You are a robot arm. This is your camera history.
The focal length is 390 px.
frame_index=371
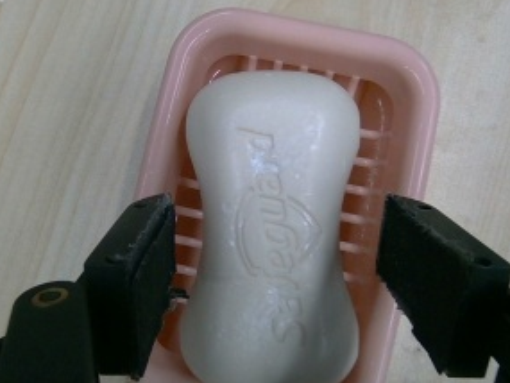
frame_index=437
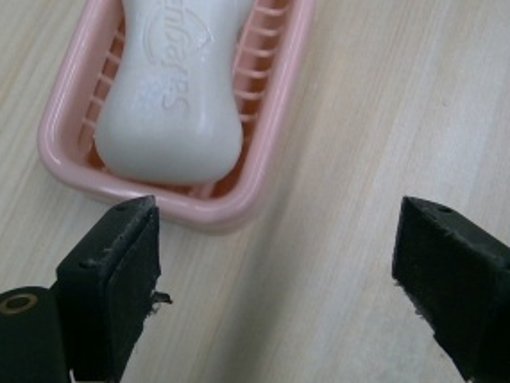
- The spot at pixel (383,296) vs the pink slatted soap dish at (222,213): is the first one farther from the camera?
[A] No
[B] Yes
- B
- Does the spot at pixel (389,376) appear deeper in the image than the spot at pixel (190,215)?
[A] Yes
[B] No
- A
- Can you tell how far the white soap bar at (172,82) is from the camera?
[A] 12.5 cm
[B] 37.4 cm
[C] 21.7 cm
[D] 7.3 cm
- A
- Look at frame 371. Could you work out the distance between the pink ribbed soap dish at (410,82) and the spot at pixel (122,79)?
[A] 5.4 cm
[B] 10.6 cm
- B
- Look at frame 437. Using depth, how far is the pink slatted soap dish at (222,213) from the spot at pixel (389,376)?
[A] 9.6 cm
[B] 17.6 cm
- A
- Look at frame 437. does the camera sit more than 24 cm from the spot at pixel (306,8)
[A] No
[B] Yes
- A
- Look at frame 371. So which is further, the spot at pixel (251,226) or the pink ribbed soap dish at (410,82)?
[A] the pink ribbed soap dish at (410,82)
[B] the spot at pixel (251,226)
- A
